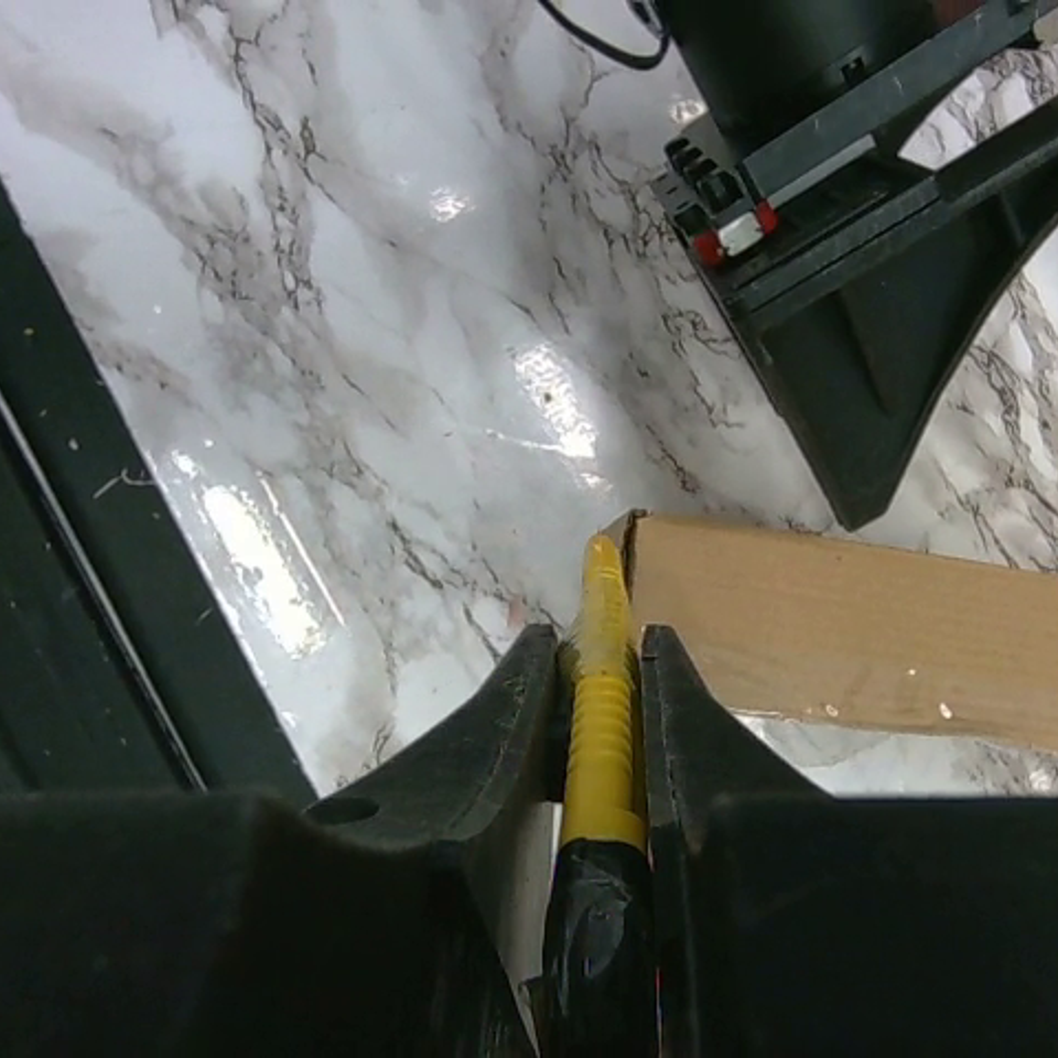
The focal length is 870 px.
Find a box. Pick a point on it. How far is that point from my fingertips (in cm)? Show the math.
Where the fingertips would meet: pixel (603, 648), depth ≈ 14.9 cm
Box: pixel (816, 629), depth ≈ 23.0 cm
Ahead = object depth − fingertip depth = 23.0 − 14.9 = 8.1 cm
Right of the fingertips ≈ 5.3 cm
Down from the fingertips ≈ 0.6 cm
Total distance = √(ahead² + right² + down²) = √(8.1² + 5.3² + 0.6²) = 9.7 cm
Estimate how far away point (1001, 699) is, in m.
0.239
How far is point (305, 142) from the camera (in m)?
0.315
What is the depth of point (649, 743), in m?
0.095
